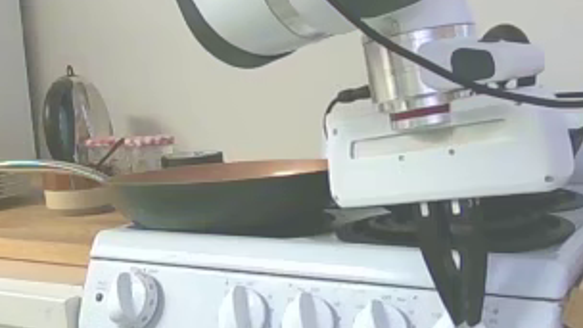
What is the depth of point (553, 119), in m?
0.51
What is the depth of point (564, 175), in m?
0.52
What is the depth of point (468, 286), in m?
0.57
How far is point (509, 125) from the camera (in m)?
0.52
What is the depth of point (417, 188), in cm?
57.6
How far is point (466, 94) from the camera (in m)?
0.53
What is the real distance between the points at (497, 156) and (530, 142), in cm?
2.7
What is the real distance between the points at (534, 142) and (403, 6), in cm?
12.6
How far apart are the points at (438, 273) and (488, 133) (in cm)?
12.0
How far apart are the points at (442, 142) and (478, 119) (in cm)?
3.5
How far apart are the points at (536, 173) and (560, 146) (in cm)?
2.5
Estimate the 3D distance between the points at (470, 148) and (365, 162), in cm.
9.6
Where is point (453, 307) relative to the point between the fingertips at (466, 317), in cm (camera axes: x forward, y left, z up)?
-0.7, 1.1, 0.9
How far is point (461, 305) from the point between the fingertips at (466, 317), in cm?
1.7
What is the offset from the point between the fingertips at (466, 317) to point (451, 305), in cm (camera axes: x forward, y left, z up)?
-0.6, 1.3, 1.0
